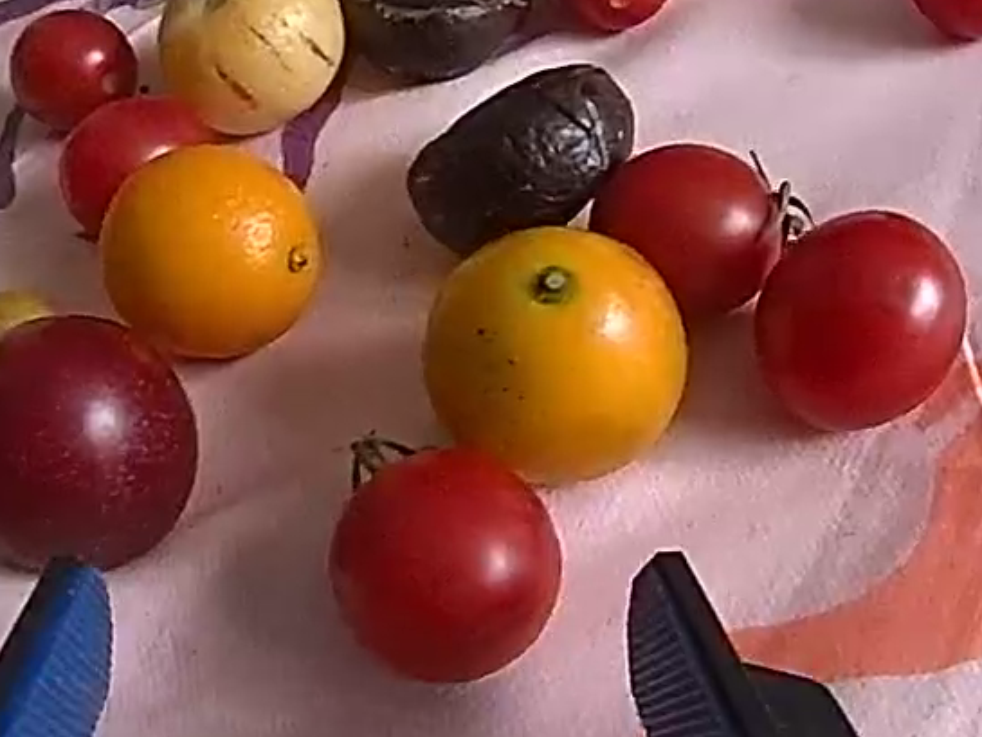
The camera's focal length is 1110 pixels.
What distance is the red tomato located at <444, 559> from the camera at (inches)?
The red tomato located at <444, 559> lies at roughly 5.1 in from the camera.
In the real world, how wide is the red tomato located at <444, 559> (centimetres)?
The red tomato located at <444, 559> is approximately 2.9 cm in width.
